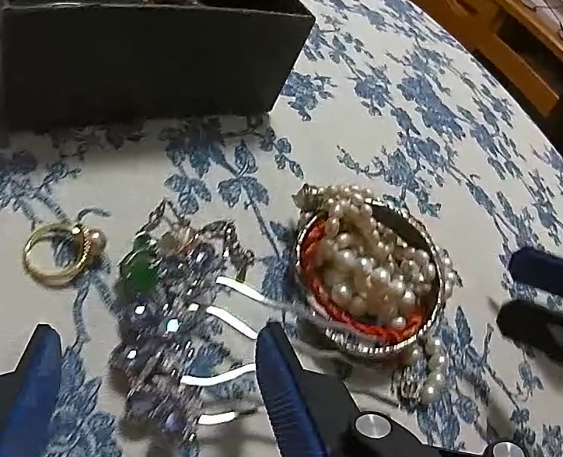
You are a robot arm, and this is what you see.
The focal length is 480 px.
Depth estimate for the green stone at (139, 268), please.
Roughly 13.4 centimeters.
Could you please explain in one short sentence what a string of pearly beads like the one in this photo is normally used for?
It is normally worn as jewellery.
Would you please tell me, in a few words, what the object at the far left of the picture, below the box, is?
A gold-coloured ring
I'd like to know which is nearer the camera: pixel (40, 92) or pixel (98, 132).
Pixel (40, 92).
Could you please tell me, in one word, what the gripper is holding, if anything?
Nothing
